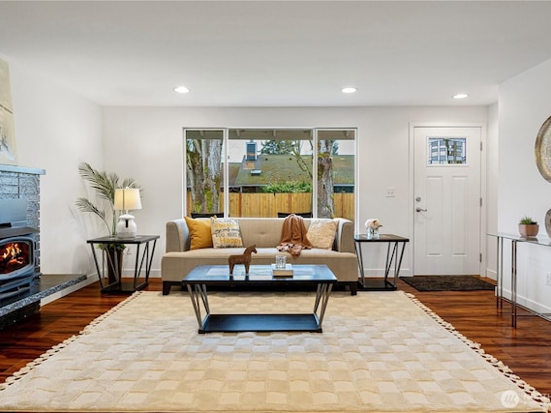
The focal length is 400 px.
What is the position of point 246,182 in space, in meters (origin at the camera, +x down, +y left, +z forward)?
(-0.33, 0.40, 5.56)

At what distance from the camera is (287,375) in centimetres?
230

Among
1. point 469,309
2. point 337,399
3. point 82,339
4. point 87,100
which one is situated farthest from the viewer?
point 87,100

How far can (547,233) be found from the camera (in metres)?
3.27

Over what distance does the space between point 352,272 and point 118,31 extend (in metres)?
3.15

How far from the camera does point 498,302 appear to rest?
158 inches

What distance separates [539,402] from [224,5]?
284cm

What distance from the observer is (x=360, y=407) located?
6.43 ft

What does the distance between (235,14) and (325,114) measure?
2.96 meters

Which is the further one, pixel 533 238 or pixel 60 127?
pixel 60 127

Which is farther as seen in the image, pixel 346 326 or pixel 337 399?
pixel 346 326

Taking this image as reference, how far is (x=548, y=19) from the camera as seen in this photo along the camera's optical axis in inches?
108

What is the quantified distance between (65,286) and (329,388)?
8.11ft

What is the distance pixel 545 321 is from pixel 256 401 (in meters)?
2.80

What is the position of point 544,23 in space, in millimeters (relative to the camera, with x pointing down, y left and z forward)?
(-1275, -1877, 2794)

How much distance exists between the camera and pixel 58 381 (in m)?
2.25

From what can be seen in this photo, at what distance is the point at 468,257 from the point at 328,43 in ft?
12.2

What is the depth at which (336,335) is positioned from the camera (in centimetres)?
300

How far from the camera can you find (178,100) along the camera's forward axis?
5.06 meters

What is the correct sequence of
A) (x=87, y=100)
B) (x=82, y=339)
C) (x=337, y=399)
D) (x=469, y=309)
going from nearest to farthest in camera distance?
(x=337, y=399) → (x=82, y=339) → (x=469, y=309) → (x=87, y=100)

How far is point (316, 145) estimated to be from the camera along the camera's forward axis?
218 inches

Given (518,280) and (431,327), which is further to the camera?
(518,280)

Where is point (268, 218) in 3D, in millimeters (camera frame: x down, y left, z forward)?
(154, 88, 5353)
